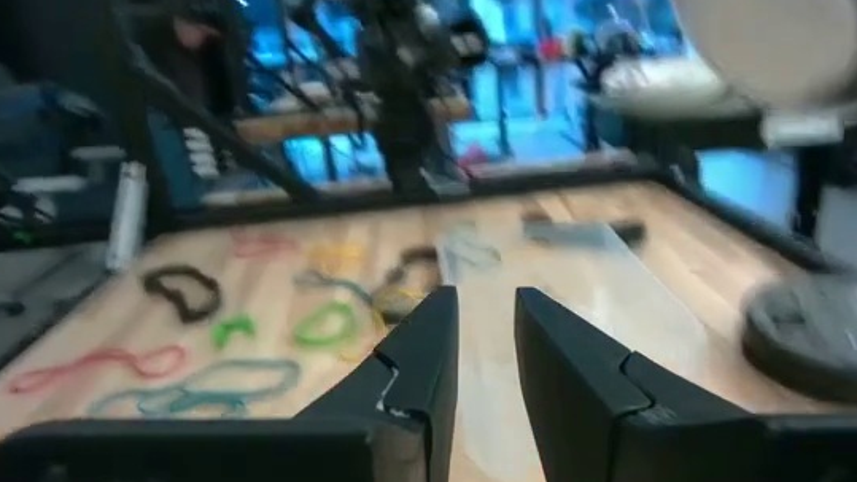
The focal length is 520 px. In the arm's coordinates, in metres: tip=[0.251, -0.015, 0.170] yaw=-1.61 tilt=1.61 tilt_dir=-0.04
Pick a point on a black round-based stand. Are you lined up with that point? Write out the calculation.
Black round-based stand: at (854, 342)
Going straight down, the gripper lands: below the picture
Error right in the picture ≈ 0.234 m
Error up in the picture ≈ 0.191 m
Picture right, in the arm's axes = (cos(yaw), sin(yaw)) = (cos(-1.61), sin(-1.61)) = (-0.039, -0.999)
Picture up, in the arm's axes = (-sin(yaw), cos(yaw)) = (0.999, -0.039)
Move = error right · picture right + error up · picture up = 0.234 · (-0.039, -0.999) + 0.191 · (0.999, -0.039) = (0.182, -0.241) m
Target = tip + move = (0.251, -0.015) + (0.182, -0.241) = (0.433, -0.256) m
Length of the move = √(0.182² + (-0.241)²) = 0.302 m
Lined up (within 0.02 m)? 0.302 ≥ 0.02, so no
